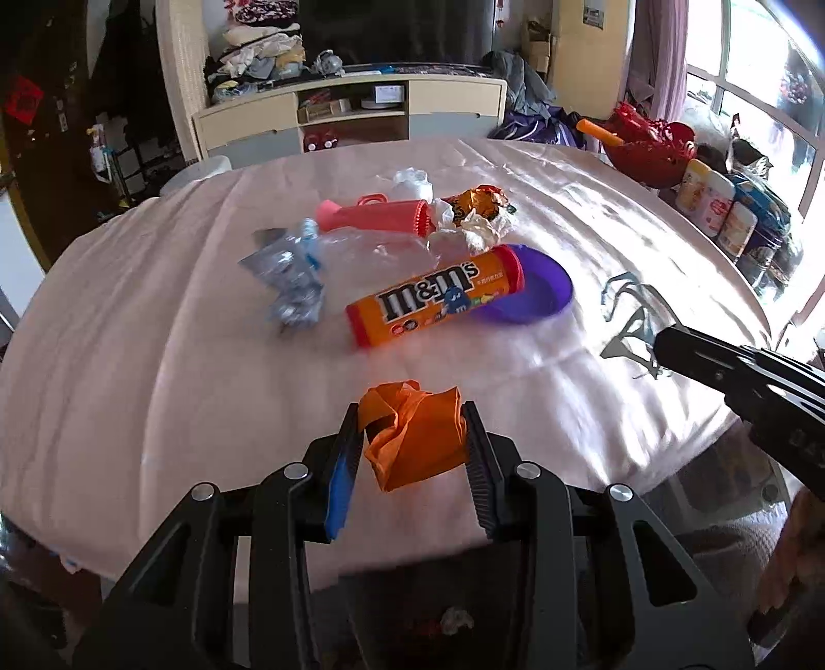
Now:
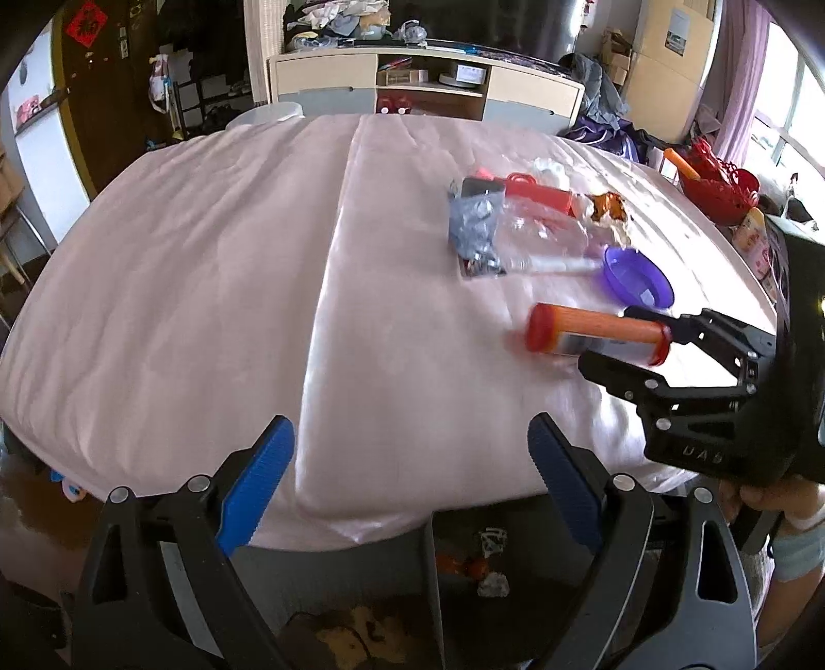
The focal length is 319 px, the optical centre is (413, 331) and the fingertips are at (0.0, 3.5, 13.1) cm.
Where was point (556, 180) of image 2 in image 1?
[414, 190]
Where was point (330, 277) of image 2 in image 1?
[163, 377]
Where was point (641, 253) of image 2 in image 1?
[526, 248]
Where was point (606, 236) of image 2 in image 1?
[459, 243]
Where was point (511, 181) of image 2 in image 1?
[357, 207]
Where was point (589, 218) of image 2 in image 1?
[448, 225]
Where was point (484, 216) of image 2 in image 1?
[287, 266]
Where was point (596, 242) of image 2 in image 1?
[449, 253]
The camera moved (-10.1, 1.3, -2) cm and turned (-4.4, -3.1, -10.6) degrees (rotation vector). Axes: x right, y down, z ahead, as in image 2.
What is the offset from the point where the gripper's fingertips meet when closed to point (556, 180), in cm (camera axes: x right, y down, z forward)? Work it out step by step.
Same point in image 1: (414, 190)
Lens distortion: too large to triangulate
Depth ≈ 25.6 cm
Right of the camera ≈ 13.6 cm
Down from the camera ≈ -14.4 cm
From the fingertips = (right, down, depth) - fingertips = (13.6, -14.4, 25.6) - (0.0, 3.5, 13.1) = (13.6, -17.9, 12.5) cm
Between the fingers? no
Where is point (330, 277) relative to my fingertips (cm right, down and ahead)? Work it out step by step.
Same point in image 1: (163, 377)
Lens distortion: too large to triangulate
Depth ≈ 19.1 cm
Right of the camera ≈ -5.1 cm
Down from the camera ≈ -3.4 cm
From the fingertips = (right, down, depth) - fingertips = (-5.1, -3.4, 19.1) - (0.0, 3.5, 13.1) = (-5.1, -6.9, 6.0) cm
Between the fingers? no
